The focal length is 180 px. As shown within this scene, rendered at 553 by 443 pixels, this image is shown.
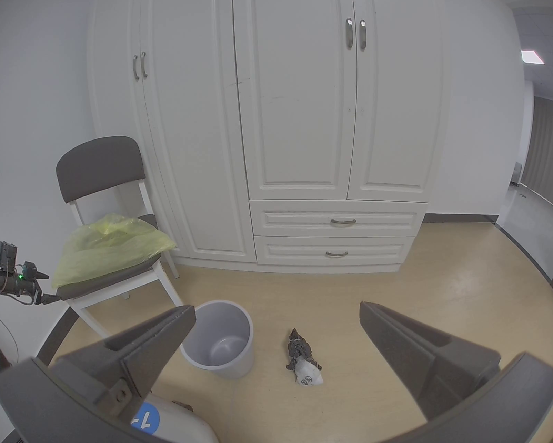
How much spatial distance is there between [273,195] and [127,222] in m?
0.574

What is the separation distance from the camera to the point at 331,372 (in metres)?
0.522

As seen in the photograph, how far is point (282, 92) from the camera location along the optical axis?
506 mm

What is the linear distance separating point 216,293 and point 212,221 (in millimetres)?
372

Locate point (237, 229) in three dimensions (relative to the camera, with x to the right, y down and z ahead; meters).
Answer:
(-0.179, 0.035, 0.819)

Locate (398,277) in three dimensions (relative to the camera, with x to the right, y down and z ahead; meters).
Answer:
(0.684, 0.314, 0.870)

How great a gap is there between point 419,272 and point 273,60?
1260 mm

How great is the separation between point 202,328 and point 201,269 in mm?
503

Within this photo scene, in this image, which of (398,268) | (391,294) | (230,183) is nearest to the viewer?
(230,183)

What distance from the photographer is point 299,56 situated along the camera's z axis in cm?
43.5

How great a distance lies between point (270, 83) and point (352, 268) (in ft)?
3.011

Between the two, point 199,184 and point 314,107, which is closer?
point 314,107

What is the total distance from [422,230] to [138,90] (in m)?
1.986

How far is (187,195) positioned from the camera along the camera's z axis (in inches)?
29.43

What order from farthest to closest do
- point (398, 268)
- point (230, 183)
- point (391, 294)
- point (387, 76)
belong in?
point (398, 268)
point (391, 294)
point (230, 183)
point (387, 76)

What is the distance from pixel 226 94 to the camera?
51.7cm

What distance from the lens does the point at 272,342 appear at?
643mm

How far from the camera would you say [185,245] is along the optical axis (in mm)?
922

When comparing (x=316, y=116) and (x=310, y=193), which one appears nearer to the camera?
(x=316, y=116)

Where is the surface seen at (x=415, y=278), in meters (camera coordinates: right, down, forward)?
(0.793, 0.328, 0.841)

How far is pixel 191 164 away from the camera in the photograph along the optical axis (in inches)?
26.23

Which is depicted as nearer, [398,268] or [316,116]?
[316,116]

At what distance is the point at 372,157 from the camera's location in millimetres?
589
